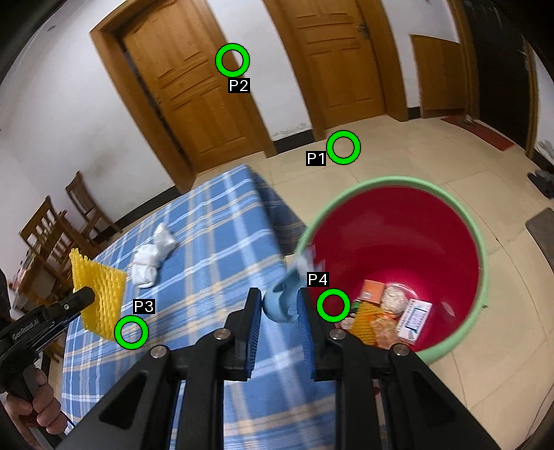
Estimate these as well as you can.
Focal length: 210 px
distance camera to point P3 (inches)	8.9
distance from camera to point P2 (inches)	43.8
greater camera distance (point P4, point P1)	point P1
